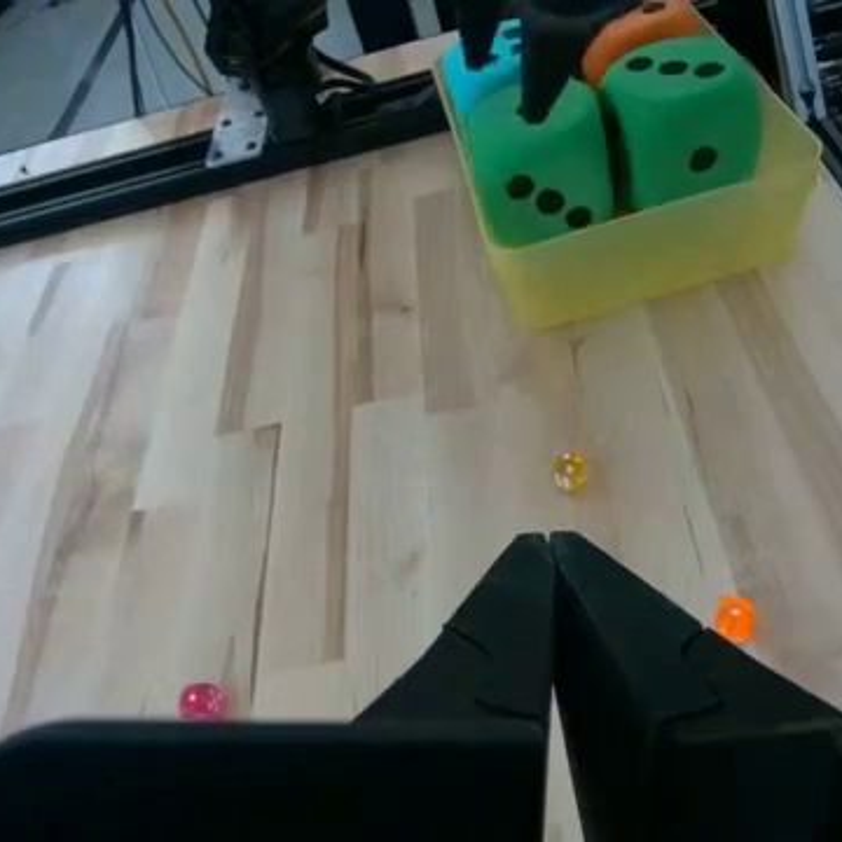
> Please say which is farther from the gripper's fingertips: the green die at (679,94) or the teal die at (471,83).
the teal die
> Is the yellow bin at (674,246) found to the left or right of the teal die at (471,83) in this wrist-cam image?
right
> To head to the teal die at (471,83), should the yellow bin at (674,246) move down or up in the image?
up
